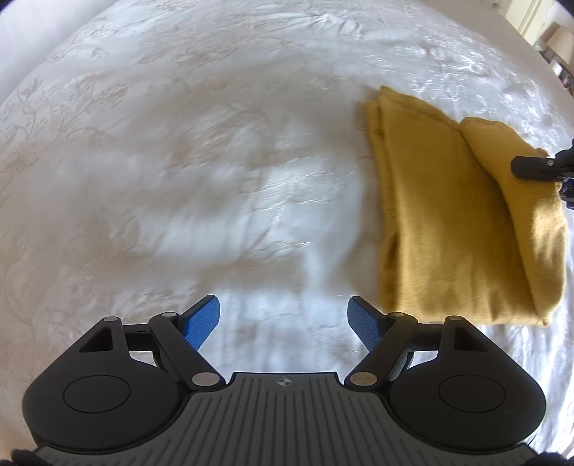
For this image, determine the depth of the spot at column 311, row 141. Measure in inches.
8.3 inches.
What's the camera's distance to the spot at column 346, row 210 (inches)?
7.6 inches.
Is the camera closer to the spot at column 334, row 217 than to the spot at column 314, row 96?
Yes.
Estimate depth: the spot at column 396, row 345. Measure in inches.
2.9 inches.
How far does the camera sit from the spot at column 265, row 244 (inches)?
7.1 inches.
